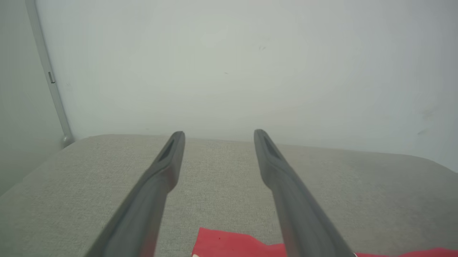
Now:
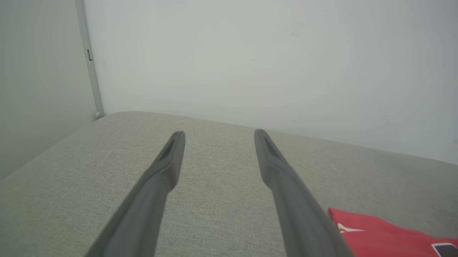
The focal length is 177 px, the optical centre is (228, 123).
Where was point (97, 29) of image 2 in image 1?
[58, 50]
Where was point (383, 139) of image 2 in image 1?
[354, 138]
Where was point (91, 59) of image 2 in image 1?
[53, 82]
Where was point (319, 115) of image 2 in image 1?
[293, 121]
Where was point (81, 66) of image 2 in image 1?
[43, 90]
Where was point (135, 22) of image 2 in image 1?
[98, 41]
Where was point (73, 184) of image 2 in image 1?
[38, 232]
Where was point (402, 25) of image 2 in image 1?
[361, 32]
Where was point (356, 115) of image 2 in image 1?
[328, 118]
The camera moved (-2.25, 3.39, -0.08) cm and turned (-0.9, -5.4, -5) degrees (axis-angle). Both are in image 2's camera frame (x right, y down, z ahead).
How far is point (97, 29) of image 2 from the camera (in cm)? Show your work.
In image 1: (58, 50)
Lens distortion: too large to triangulate
Estimated depth ≈ 56.4 cm
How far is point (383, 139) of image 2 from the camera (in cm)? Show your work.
In image 1: (354, 138)
Lens distortion: too large to triangulate
Estimated depth ≈ 64.5 cm
